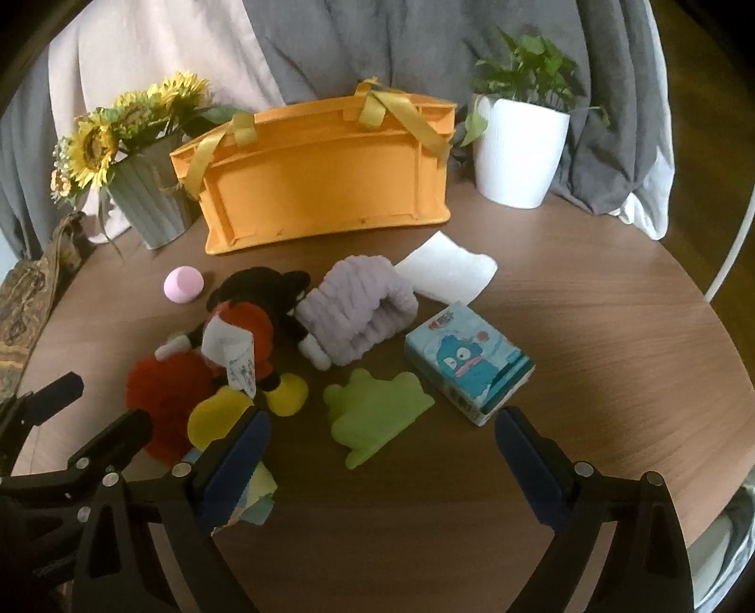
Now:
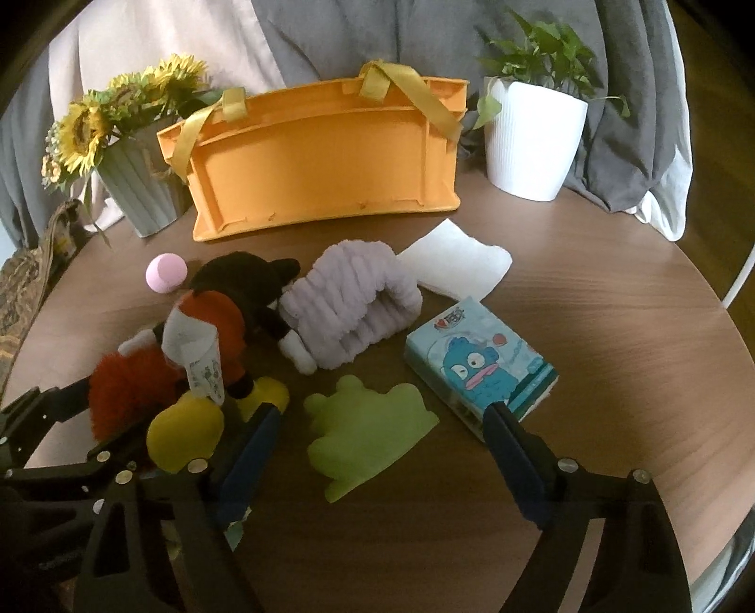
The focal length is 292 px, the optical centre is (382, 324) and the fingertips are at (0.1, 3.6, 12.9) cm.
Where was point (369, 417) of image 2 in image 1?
[378, 399]
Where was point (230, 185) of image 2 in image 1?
[241, 203]
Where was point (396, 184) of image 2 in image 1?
[392, 200]
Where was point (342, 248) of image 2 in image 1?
[349, 263]
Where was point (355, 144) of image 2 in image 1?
[355, 165]
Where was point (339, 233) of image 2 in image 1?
[340, 245]
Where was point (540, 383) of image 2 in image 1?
[517, 371]
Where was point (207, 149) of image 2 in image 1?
[219, 170]
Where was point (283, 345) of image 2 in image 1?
[303, 347]
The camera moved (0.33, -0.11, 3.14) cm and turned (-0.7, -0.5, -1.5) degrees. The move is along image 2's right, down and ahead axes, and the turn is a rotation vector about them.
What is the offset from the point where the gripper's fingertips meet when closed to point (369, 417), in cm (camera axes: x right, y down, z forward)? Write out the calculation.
Same point in image 1: (378, 399)
Lens distortion: too large to triangulate
Depth by eye ~ 10.1 cm
Right of the camera = (x - centre x) * depth / focal length = (369 - 382) * 10.1 / 292 = -0.4 cm
Down from the camera = (y - centre y) * depth / focal length = (417 - 324) * 10.1 / 292 = 3.2 cm
Offset = (right, down, depth) - fingertips = (-0.4, 3.2, 10.1) - (0.1, 3.6, 12.9) = (-0.5, -0.4, -2.8) cm
Between the fingers? maybe
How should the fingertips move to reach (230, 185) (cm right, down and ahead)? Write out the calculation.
Same point in image 1: (241, 203)
Lens distortion: too large to triangulate
Depth by eye ~ 23.1 cm
Right of the camera ~ -14.7 cm
Down from the camera ~ -13.5 cm
Offset = (right, down, depth) - fingertips = (-14.7, -13.5, 23.1) - (0.1, 3.6, 12.9) = (-14.8, -17.1, 10.2) cm
Between the fingers? no
